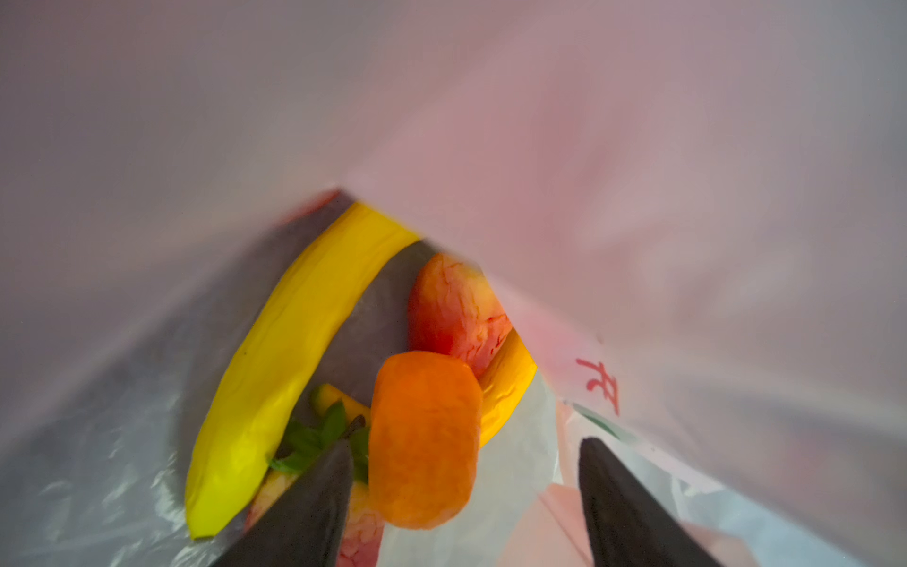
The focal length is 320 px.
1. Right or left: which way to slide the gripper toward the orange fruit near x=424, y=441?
left
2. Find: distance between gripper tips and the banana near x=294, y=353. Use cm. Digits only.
6.8
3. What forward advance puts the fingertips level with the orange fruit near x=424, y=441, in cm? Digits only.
1.2
